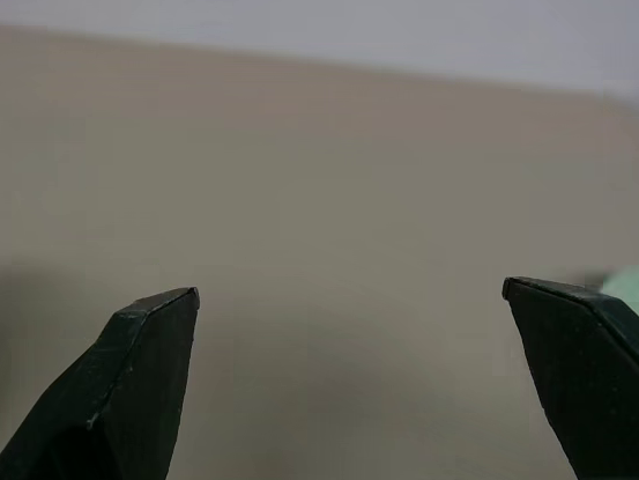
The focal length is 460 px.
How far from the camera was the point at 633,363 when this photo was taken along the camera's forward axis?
0.065 m

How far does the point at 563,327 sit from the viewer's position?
8.2 cm

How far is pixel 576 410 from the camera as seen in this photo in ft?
0.255

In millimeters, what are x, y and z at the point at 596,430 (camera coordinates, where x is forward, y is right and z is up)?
(72, 44, -30)

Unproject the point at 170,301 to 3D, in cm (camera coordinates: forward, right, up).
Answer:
(8.8, -2.9, -1.2)

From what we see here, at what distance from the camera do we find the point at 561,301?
83mm

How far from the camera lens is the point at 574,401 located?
7.8 centimetres

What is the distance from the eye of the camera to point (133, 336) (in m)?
0.070

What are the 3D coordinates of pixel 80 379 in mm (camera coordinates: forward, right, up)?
(62, -34, -20)

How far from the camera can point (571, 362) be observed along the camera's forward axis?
3.12 inches

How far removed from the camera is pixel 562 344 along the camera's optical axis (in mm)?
82

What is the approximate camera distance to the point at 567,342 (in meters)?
0.080
